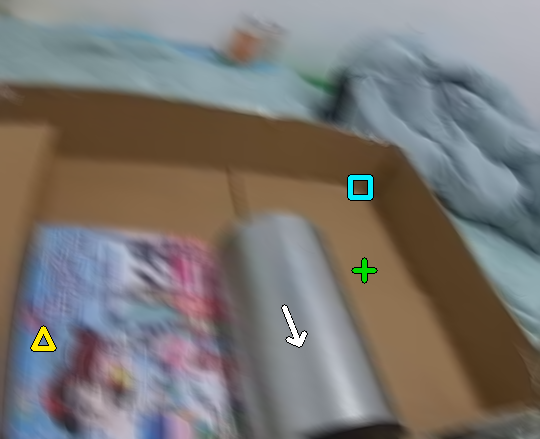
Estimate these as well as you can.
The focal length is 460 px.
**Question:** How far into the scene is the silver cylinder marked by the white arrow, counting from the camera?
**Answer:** 0.242 m

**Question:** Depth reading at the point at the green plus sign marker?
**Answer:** 0.439 m

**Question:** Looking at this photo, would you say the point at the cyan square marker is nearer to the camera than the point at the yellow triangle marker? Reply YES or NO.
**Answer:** NO

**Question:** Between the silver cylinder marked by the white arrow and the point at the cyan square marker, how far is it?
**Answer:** 0.342 m

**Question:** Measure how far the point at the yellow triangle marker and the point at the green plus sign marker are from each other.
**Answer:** 0.300 m

